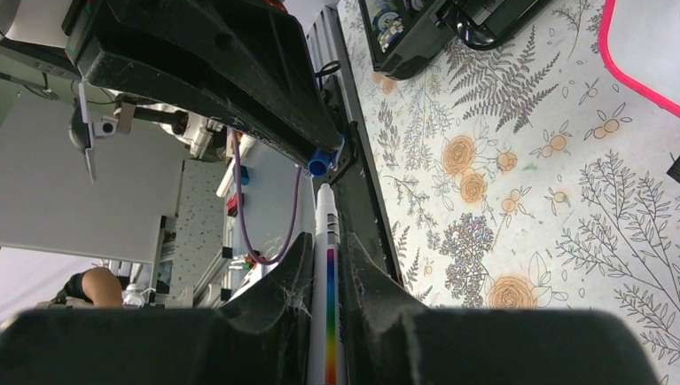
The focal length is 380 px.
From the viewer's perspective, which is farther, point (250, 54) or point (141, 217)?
point (141, 217)

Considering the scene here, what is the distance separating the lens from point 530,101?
32.6cm

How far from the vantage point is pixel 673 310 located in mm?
219

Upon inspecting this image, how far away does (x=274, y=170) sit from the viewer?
2.643 feet

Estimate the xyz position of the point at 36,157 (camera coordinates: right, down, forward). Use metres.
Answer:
(-1.701, -0.196, 2.080)

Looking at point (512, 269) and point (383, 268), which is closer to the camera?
point (512, 269)

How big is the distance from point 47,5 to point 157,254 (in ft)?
7.626

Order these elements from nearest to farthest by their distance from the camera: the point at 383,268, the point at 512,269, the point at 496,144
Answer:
the point at 512,269 → the point at 496,144 → the point at 383,268

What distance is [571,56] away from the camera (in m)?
0.303

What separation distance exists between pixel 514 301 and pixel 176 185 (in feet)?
8.054

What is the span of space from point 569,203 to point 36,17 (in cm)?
32.7

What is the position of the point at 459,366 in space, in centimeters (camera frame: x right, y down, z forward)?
(1.0, 1.4, 3.1)

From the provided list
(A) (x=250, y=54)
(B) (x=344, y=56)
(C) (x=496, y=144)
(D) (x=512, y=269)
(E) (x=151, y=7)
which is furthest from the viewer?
(B) (x=344, y=56)

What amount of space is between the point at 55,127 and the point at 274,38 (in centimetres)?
260.1

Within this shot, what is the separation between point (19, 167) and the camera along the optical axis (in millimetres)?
2019

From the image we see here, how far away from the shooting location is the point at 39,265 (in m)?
2.170

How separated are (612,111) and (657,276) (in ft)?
0.373

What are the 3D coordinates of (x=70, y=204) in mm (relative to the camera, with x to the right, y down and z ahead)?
(-1504, 67, 2078)

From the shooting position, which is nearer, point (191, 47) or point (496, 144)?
point (191, 47)

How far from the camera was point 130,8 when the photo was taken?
0.142 m

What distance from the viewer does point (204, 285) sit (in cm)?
101.3

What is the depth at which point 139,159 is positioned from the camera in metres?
2.380

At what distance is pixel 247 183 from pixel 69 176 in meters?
1.778
